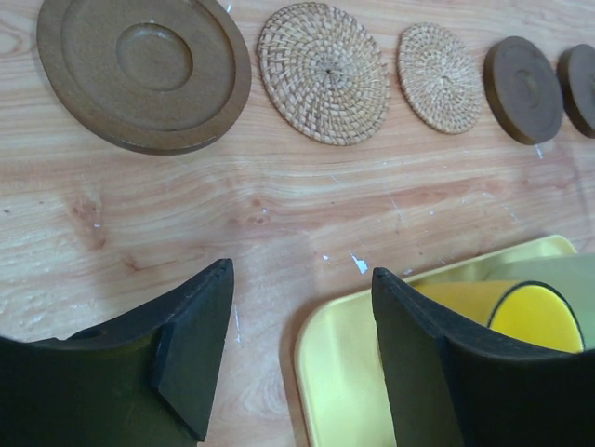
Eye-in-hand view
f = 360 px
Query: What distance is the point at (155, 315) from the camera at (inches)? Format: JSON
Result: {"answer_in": 3.5}
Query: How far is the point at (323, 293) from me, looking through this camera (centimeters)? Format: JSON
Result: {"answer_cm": 23.6}
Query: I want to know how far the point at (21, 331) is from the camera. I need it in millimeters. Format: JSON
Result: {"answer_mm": 165}
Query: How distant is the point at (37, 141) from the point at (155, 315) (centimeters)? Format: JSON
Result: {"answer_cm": 14.6}
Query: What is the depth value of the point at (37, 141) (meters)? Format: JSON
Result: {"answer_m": 0.178}
